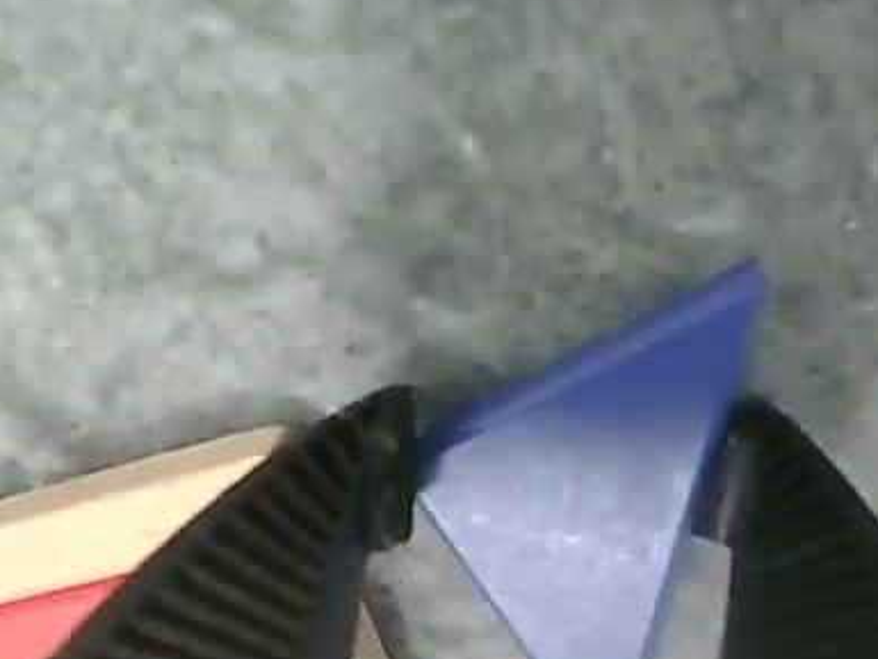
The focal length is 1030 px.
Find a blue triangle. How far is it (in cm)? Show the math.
Position in the image: (562, 489)
Edge pixels: (431, 431), (690, 516)
Size in pixels = √((690 − 431)² + (516 − 431)²) = 273 px
Actual size ≈ 3.0 cm
Distance = focal length × actual size / size in pixels = 1030 × 3.0 / 273 = 11.3 cm
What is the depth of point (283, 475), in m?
0.104
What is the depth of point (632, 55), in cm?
10.8
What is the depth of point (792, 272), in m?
0.113
